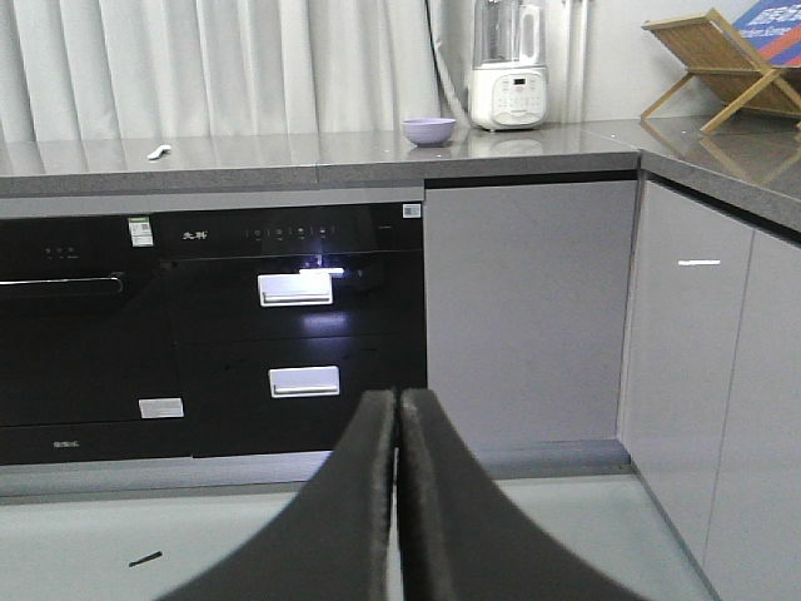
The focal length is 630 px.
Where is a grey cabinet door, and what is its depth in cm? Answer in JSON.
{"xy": [526, 313], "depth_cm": 146.4}
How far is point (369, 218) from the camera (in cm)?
137.7
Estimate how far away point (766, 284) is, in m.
0.923
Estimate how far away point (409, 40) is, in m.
1.856
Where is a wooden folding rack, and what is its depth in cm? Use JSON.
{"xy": [720, 63], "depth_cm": 159.7}
